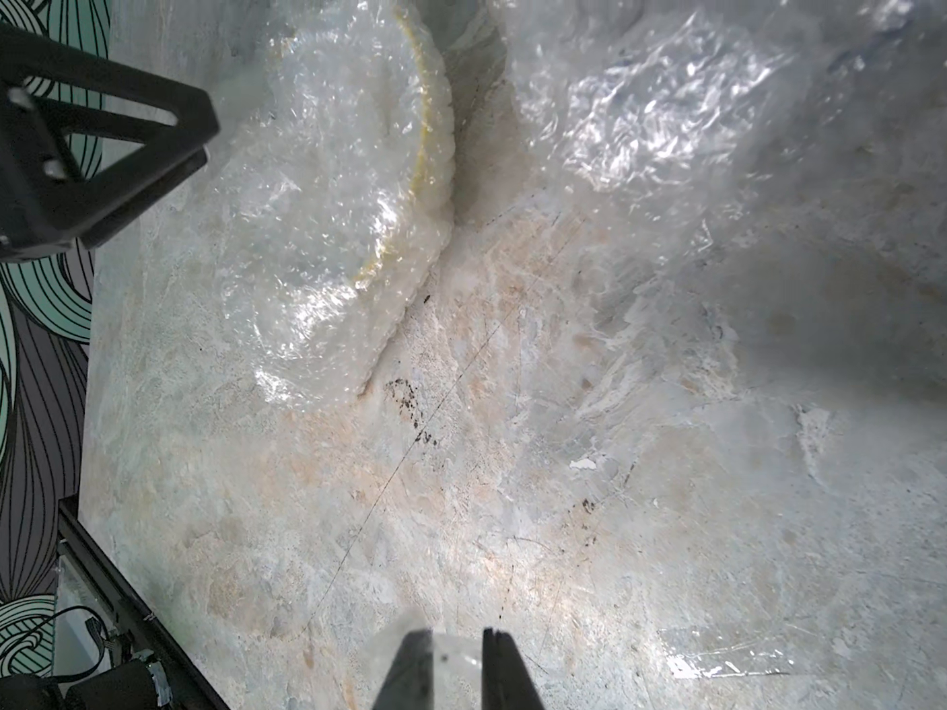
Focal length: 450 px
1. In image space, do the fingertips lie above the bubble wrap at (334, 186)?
no
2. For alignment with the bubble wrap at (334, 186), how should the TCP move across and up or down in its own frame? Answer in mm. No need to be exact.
left: 61, up: 75
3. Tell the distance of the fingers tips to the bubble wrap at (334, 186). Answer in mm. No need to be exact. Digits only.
223
